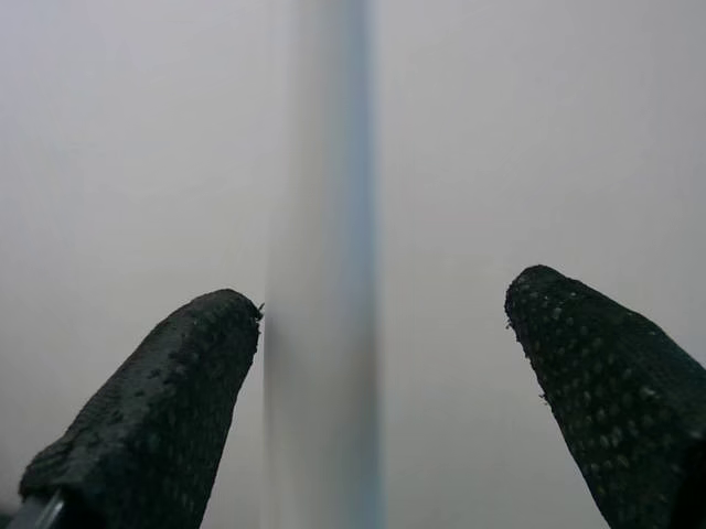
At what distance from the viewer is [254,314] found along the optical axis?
3.99 inches

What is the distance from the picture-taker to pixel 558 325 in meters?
0.082

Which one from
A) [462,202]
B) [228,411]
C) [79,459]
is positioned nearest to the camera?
[79,459]

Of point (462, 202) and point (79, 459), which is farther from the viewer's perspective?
point (462, 202)

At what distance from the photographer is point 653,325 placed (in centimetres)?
7.2

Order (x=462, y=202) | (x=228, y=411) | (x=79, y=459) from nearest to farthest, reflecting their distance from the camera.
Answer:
1. (x=79, y=459)
2. (x=228, y=411)
3. (x=462, y=202)

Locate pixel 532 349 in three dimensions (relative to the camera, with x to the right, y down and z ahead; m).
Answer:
(0.036, 0.018, 0.092)

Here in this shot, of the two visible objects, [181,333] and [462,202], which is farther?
[462,202]

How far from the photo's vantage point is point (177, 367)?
67 mm

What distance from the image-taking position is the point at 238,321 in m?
0.089

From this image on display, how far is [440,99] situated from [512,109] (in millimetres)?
68

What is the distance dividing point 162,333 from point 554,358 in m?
0.070

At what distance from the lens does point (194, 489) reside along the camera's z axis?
0.223 ft

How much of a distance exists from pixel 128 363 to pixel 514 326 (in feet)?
0.253

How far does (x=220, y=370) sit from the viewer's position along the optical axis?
78 mm

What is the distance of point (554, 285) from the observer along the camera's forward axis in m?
0.090

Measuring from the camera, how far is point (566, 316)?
80 mm

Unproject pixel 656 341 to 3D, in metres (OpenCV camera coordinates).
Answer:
(0.046, 0.012, 0.068)

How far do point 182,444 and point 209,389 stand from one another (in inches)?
0.40

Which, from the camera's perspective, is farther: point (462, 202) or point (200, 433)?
point (462, 202)

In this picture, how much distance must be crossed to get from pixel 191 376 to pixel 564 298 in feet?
0.219

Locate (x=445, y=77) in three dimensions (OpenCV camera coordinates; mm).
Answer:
(84, -176, 425)
